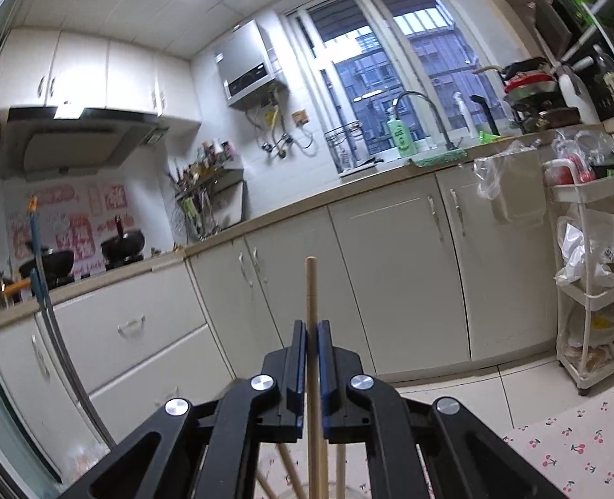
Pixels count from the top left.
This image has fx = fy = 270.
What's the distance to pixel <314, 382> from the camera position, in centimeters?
~11.0cm
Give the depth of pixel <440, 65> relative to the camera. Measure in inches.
~47.3in
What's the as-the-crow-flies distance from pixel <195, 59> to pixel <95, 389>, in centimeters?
~225.3cm
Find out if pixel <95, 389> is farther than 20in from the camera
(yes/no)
yes
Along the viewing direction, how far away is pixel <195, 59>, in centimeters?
~166.0cm
